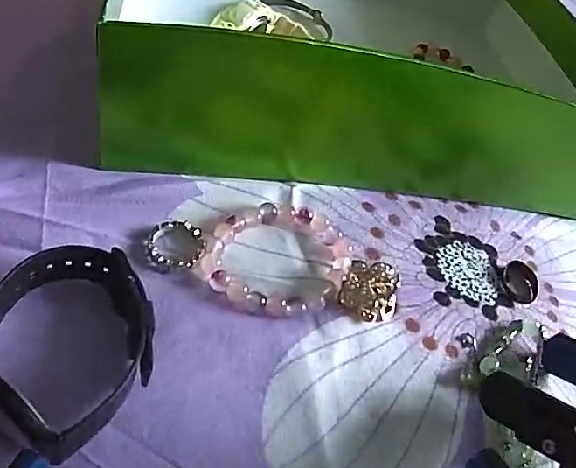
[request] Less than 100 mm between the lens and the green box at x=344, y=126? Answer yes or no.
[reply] No.
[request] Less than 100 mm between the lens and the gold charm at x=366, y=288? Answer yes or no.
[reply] No.
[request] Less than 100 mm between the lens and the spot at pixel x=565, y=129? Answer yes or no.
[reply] No.
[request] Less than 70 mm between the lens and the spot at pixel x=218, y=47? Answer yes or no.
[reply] No.
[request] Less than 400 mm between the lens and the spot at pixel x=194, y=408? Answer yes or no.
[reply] Yes.
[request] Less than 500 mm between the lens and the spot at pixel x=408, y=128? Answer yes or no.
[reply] Yes.
